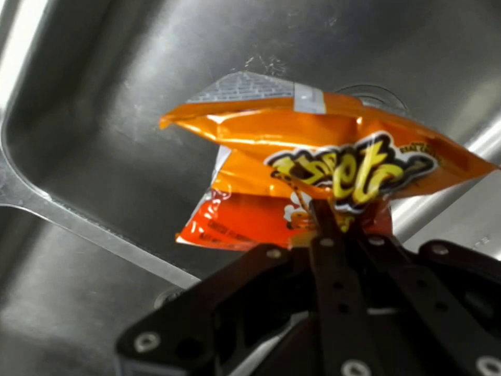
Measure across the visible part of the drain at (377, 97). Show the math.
Physical size ≈ 6.9 cm
Opposite edges: (343, 88), (404, 104)
Size in the image = √((404 − 343)² + (104 − 88)²) = 63 px
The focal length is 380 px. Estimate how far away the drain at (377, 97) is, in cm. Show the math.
Depth = focal length × physical size ÷ size in the image = 380 × 6.9 ÷ 63 = 41.6 cm
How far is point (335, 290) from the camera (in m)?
0.093
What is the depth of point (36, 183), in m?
0.332
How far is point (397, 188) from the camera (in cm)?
14.2
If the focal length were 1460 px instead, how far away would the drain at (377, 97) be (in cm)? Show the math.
Depth = focal length × physical size ÷ size in the image = 1460 × 6.9 ÷ 63 = 159.9 cm
